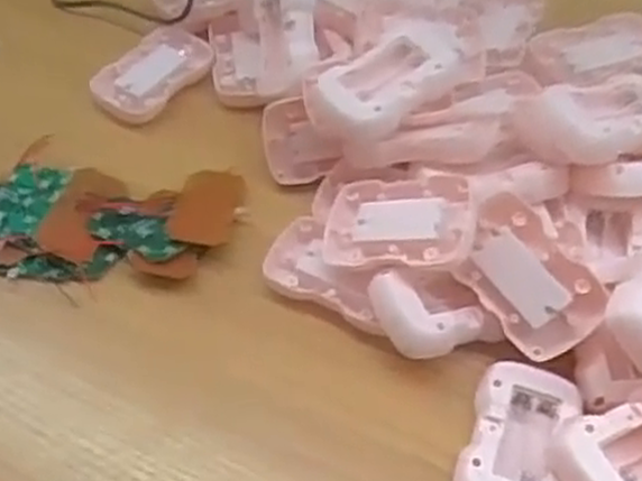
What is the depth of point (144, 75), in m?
0.66
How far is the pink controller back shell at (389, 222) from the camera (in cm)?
51.7
